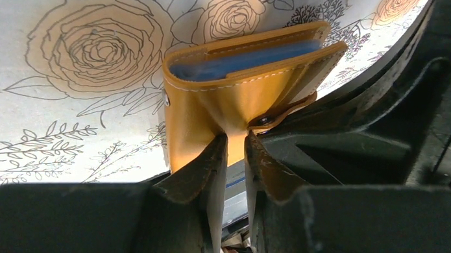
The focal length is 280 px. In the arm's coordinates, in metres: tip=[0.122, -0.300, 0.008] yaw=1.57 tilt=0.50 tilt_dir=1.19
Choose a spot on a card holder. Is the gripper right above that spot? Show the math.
Card holder: at (233, 100)
Going straight down, the gripper lands at: (233, 135)
Gap right in the picture ≈ -0.001 m
Gap up in the picture ≈ 0.046 m
Picture right, in the arm's axes = (cos(yaw), sin(yaw)) = (cos(1.57), sin(1.57)) = (0.001, 1.000)
Picture up, in the arm's axes = (-sin(yaw), cos(yaw)) = (-1.000, 0.001)
Move = gap right × picture right + gap up × picture up = -0.001 × (0.001, 1.000) + 0.046 × (-1.000, 0.001) = (-0.046, -0.001) m
New position = tip + move = (0.122, -0.300) + (-0.046, -0.001) = (0.076, -0.301) m
Length of the move = √((-0.046)² + (-0.001)²) = 0.046 m
Lined up (within 0.02 m)? 0.046 ≥ 0.02, so no
